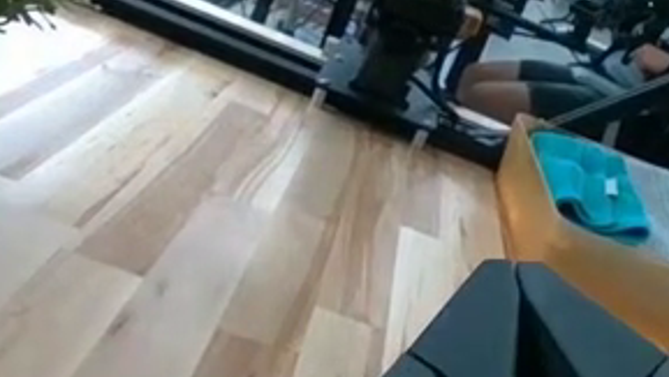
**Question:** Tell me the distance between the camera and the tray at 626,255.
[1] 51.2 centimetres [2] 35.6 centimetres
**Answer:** [1] 51.2 centimetres

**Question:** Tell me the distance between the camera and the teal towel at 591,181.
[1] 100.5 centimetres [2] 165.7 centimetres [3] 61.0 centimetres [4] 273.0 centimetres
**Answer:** [3] 61.0 centimetres

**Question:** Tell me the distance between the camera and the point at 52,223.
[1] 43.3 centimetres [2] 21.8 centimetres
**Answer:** [1] 43.3 centimetres

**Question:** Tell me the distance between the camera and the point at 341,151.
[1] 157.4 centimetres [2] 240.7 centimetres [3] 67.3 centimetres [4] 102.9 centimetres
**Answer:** [3] 67.3 centimetres

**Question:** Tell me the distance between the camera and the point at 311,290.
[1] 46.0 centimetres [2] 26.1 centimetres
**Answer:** [1] 46.0 centimetres

